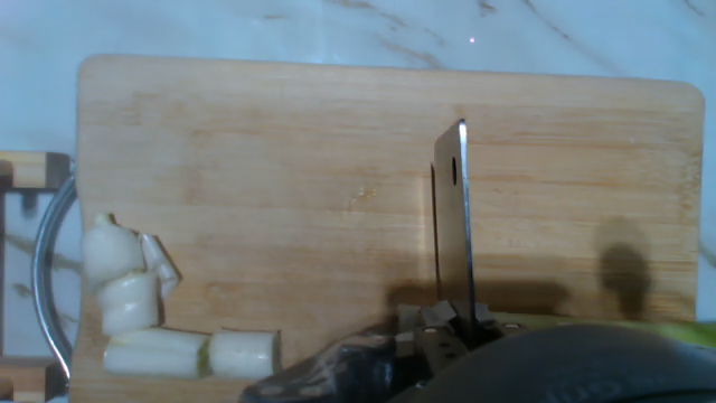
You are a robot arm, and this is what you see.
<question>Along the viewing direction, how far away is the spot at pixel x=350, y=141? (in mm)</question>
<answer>Approximately 272 mm.</answer>
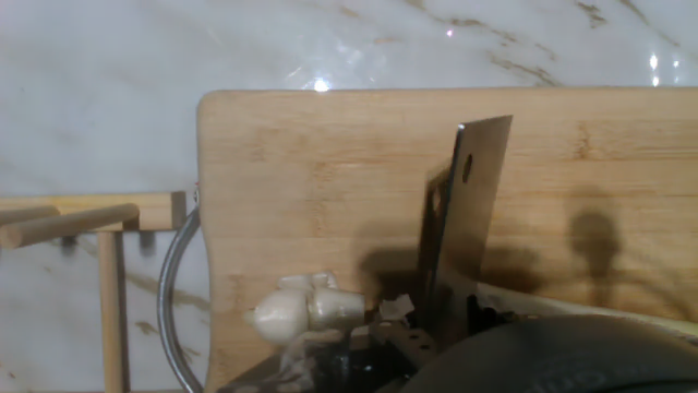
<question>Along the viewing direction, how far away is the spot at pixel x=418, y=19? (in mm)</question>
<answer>Approximately 279 mm.</answer>
